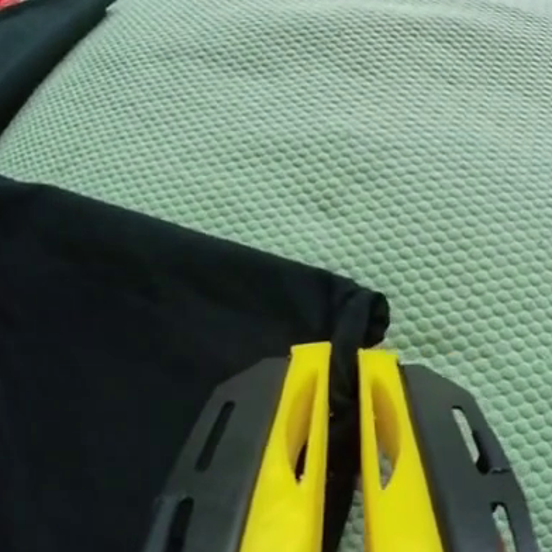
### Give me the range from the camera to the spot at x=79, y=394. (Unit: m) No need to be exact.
About 0.20m from the camera.

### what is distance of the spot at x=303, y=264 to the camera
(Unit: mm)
203mm from the camera.

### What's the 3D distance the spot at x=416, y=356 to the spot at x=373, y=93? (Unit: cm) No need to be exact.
Best guess: 19cm.

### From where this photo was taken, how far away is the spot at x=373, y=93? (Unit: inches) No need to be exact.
Around 10in.

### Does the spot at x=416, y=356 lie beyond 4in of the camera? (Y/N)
Y

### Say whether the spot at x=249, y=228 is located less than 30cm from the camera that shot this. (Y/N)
Y

